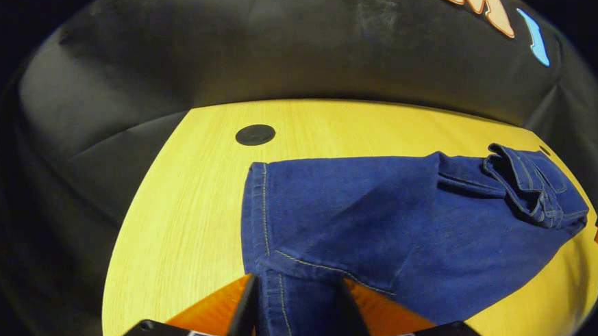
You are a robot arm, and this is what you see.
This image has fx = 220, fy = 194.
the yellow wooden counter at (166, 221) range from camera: 17.7 centimetres.
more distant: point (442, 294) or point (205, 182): Point (205, 182).
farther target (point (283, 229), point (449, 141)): Point (449, 141).
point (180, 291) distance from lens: 12.5 centimetres.
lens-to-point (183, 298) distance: 12.1 centimetres.
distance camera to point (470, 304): 8.8 centimetres.
